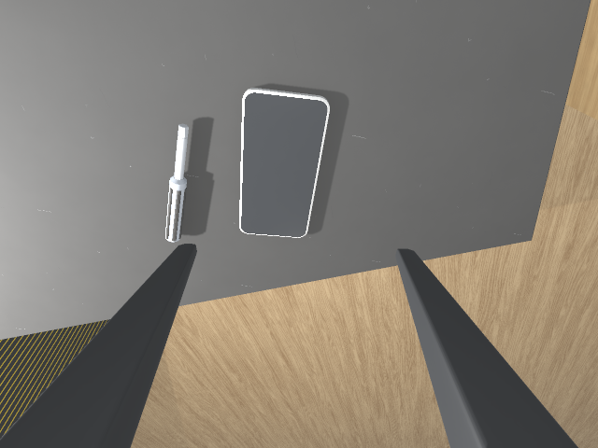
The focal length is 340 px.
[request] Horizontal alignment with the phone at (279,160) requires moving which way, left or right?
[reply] Left
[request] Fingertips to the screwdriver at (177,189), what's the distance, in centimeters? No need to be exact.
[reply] 23 centimeters
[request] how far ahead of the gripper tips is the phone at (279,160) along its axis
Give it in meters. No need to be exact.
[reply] 0.20 meters
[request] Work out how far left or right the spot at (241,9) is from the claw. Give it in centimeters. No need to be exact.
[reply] Left: 4 centimeters
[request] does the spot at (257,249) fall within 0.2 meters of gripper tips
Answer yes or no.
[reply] No
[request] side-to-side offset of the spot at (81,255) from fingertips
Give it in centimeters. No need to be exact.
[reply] Left: 25 centimeters
